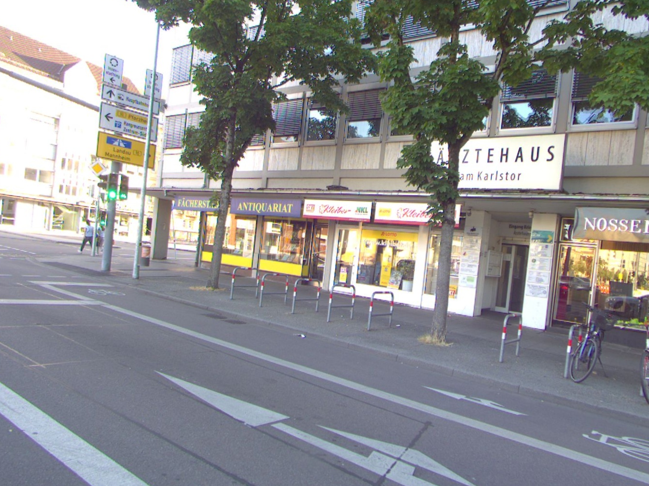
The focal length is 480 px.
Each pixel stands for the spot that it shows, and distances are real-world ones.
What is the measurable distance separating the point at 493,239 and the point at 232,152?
8.36 meters

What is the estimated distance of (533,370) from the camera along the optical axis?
24.8ft

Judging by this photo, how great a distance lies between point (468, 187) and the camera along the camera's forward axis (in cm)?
1172

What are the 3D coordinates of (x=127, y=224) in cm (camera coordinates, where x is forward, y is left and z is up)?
(6551, 2625, 230)

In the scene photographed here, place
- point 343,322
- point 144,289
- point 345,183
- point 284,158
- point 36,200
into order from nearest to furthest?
1. point 343,322
2. point 144,289
3. point 345,183
4. point 284,158
5. point 36,200

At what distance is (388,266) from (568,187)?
592 centimetres

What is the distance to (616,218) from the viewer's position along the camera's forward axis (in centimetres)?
975

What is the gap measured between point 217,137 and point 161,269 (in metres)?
5.80

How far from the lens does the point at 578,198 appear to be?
1000 cm

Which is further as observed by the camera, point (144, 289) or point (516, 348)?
point (144, 289)

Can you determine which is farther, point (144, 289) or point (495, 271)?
point (495, 271)

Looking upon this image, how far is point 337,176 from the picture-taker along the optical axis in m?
16.6

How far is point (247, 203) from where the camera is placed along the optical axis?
670 inches

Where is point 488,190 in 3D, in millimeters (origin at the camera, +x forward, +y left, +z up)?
(11428, -4004, 1228)

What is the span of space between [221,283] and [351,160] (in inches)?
232

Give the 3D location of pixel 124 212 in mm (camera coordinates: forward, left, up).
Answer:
(63534, 25742, 3757)

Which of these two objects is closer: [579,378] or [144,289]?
[579,378]

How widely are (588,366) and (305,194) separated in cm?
967

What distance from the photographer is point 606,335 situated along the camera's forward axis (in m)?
7.87

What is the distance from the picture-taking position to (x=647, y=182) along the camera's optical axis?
1084cm

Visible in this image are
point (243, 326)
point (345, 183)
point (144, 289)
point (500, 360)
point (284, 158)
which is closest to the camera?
point (500, 360)

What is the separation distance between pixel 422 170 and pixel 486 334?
413 cm

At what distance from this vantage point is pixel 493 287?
49.5 feet
